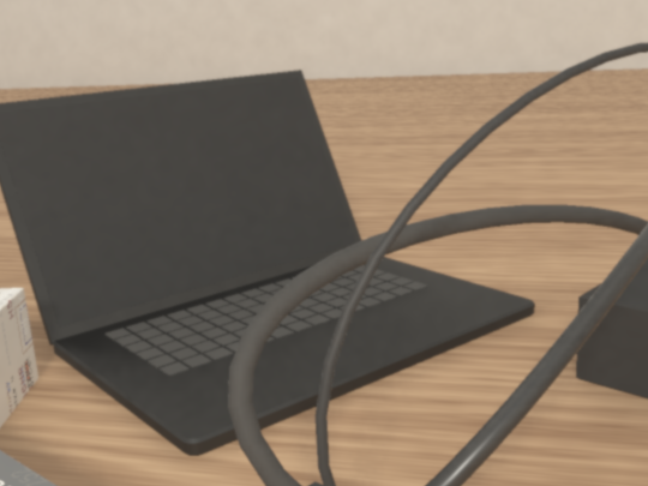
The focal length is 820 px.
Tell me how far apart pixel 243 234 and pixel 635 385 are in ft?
1.279

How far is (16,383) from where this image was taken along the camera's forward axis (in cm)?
58.4

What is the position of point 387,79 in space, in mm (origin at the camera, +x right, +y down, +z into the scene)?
(221, -571, 2873)

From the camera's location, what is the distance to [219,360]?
0.612 m

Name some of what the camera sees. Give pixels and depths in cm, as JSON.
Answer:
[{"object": "laptop", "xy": [204, 246], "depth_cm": 76.4}]

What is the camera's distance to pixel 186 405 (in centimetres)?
54.6

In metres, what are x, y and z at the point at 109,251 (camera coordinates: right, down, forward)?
(-0.186, 0.007, 0.713)

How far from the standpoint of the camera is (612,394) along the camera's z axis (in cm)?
55.2

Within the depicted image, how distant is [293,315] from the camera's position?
0.691 m

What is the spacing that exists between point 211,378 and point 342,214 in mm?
321

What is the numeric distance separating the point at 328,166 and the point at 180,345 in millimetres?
300

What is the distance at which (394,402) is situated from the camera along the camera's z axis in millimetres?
558

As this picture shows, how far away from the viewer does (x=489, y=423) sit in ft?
1.071

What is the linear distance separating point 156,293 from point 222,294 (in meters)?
0.062

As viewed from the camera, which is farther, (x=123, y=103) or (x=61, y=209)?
(x=123, y=103)

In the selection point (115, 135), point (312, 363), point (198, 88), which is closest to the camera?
point (312, 363)

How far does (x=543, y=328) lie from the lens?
668 millimetres
